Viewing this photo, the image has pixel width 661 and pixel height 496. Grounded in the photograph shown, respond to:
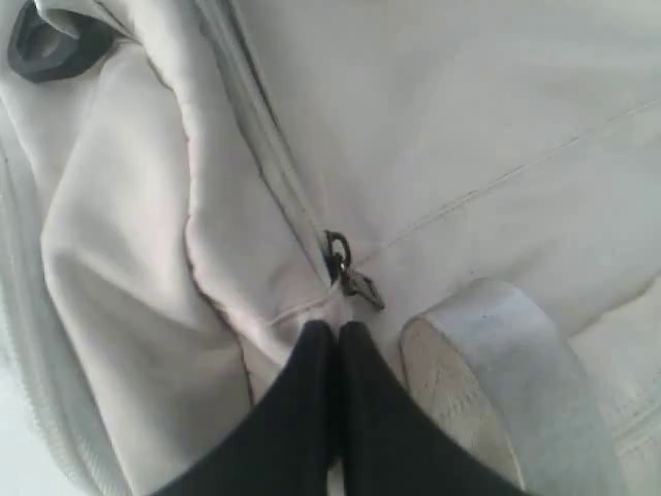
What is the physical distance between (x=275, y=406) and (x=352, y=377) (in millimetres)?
16

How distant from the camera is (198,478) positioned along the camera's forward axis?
6.1 cm

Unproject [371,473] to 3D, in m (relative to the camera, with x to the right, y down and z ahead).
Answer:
(0.005, 0.031, 0.063)

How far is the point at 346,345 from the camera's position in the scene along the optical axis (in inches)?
4.06

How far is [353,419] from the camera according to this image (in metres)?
0.080

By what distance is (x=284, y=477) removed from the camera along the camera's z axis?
0.062 meters

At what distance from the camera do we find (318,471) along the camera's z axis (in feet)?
0.210

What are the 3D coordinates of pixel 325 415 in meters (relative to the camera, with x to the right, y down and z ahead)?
(0.000, 0.031, 0.084)

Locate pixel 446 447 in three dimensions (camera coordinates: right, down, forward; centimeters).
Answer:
(1.6, 3.1, 7.0)

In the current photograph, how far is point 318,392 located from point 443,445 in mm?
23

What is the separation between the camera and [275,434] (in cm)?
7.3

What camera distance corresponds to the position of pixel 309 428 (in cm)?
7.5

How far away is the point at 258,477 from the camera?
0.062m

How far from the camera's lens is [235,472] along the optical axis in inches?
2.47
